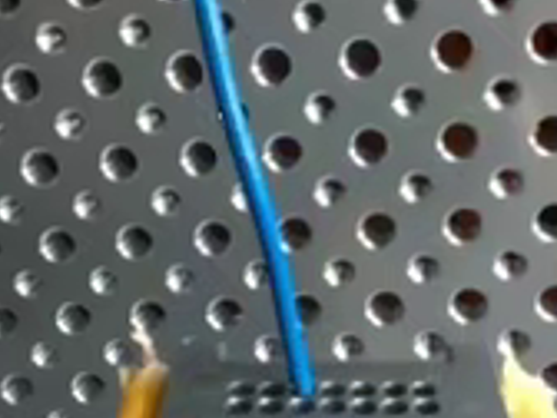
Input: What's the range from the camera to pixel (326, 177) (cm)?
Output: 23.0 centimeters.
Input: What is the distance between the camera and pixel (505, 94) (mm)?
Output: 220 millimeters.
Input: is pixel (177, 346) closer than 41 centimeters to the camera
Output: Yes.
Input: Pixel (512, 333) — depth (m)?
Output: 0.237 meters.
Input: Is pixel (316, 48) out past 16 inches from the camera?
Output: No.
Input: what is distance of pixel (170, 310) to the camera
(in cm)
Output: 24.9 centimeters.
